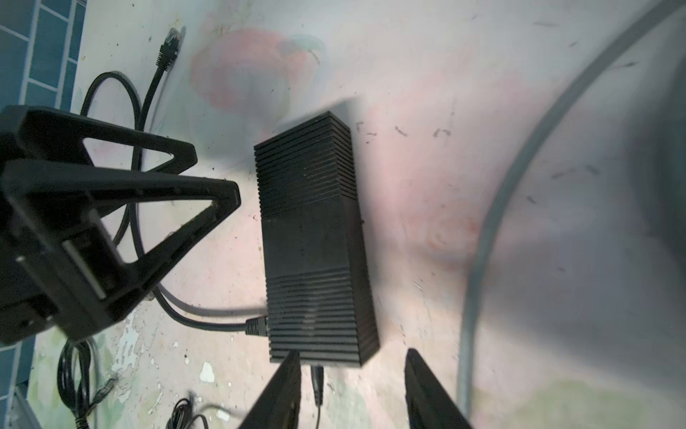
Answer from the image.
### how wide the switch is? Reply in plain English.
The real-world width of the switch is close to 69 mm.

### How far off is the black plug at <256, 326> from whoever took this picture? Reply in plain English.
The z-distance from the camera to the black plug at <256, 326> is 176 mm.

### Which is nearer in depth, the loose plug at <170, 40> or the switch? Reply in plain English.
For the loose plug at <170, 40> versus the switch, closer to the camera is the switch.

